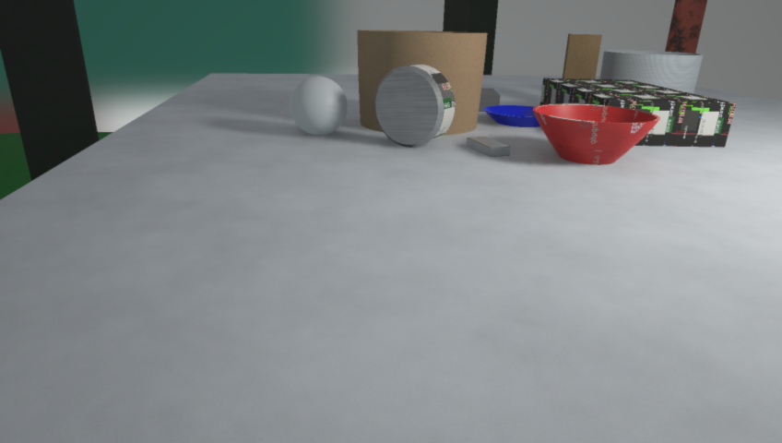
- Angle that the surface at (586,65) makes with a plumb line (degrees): 0°
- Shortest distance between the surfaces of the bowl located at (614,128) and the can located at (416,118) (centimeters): 7.9 centimeters
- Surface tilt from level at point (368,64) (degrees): 88°
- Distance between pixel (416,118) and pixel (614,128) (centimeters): 19.2 centimeters
